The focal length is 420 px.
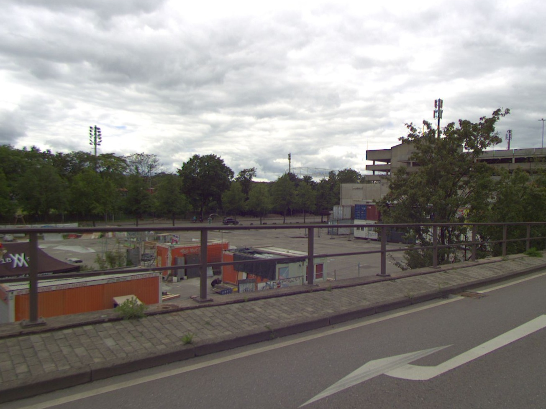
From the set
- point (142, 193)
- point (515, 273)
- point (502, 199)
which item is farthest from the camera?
point (142, 193)

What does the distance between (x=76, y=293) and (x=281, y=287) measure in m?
12.7

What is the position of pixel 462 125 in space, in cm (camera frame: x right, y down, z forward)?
(740, -294, 1578)

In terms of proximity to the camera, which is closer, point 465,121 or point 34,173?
point 465,121

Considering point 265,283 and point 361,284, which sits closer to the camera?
point 265,283

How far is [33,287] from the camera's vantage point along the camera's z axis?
53.5ft

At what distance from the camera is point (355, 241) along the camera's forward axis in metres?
65.4

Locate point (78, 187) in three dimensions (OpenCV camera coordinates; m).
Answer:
(-32.82, -2.78, 72.49)

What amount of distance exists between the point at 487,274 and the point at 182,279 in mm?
28670

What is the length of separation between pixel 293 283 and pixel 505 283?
19220mm

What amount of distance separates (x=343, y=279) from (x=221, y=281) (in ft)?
33.9

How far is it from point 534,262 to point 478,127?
29.1 ft

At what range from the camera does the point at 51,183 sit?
234 feet

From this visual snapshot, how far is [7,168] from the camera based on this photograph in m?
80.5

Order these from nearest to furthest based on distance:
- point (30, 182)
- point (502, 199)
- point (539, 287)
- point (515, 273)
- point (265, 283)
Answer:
point (539, 287), point (515, 273), point (502, 199), point (265, 283), point (30, 182)

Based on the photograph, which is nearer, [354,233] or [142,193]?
[354,233]

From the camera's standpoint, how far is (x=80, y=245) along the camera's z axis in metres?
53.0

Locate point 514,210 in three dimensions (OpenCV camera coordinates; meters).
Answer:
(9.24, 0.23, 15.38)

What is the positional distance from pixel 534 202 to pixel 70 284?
19.0 meters

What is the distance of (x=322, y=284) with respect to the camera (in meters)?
29.1

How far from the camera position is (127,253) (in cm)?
3748

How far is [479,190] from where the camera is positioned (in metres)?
18.3

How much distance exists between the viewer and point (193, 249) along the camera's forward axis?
35902 millimetres
